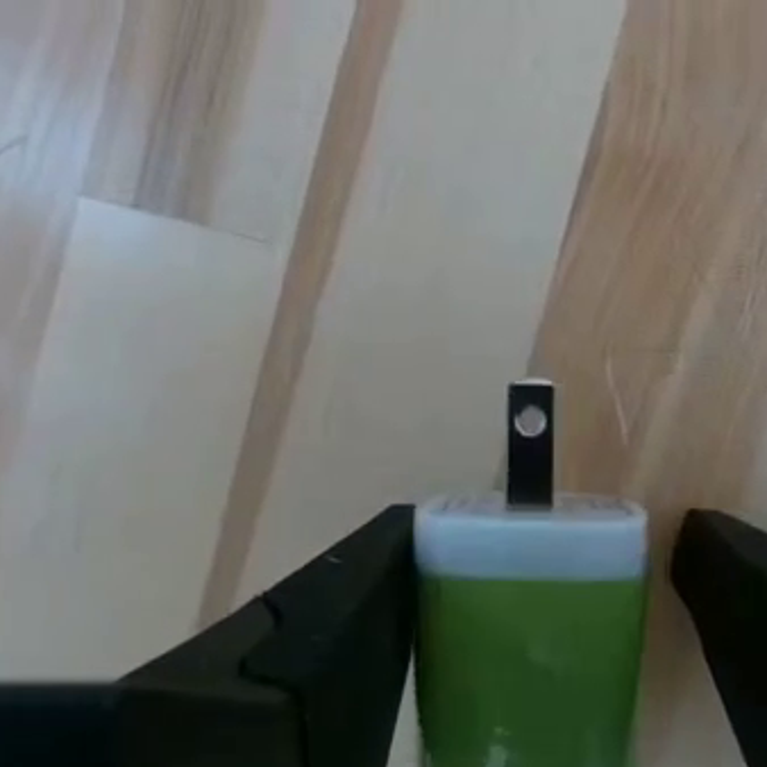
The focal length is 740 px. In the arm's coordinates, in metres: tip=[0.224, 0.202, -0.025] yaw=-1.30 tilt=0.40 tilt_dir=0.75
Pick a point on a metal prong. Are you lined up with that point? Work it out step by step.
Metal prong: pixel (532, 466)
Spot straight below the gripper: (554, 536)
Offset right in the image ≈ 0.000 m
Offset up in the image ≈ 0.011 m
Image right, in the arm's axes = (cos(yaw), sin(yaw)) = (cos(-1.30), sin(-1.30)) = (0.267, -0.964)
Image up, in the arm's axes = (-sin(yaw), cos(yaw)) = (0.964, 0.267)
Move = offset right × image right + offset up × image up = 0.000 × (0.267, -0.964) + 0.011 × (0.964, 0.267) = (0.011, 0.003) m
Target = tip + move = (0.224, 0.202) + (0.011, 0.003) = (0.235, 0.205) m
Length of the move = √(0.011² + 0.003²) = 0.011 m
Lined up (within 0.02 m)? 0.011 < 0.02, so yes
